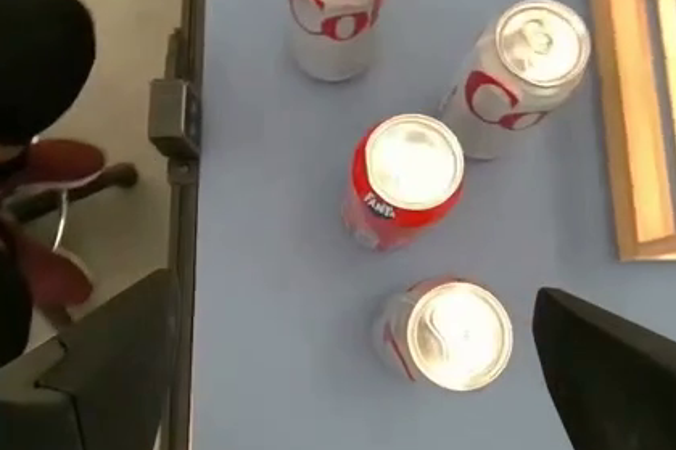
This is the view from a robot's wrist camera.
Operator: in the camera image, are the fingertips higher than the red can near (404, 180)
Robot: no
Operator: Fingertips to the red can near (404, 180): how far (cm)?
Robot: 17.0 cm
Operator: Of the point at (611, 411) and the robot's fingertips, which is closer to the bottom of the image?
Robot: the point at (611, 411)
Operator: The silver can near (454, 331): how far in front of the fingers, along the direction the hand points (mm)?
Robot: 133 mm
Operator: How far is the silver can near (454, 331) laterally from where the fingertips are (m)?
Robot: 0.055 m right
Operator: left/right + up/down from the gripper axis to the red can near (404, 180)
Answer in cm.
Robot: 3.0 cm right / 2.1 cm down
